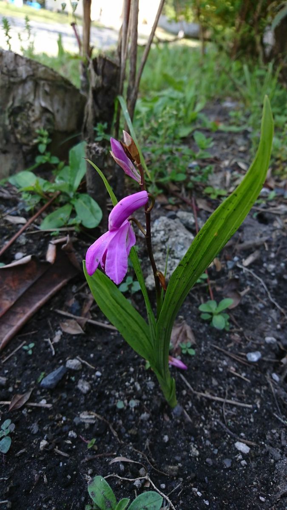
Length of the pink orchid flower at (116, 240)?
~4.9 centimeters
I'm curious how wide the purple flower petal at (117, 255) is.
~1.0 centimeters
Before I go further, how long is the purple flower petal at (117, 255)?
~3.2 centimeters
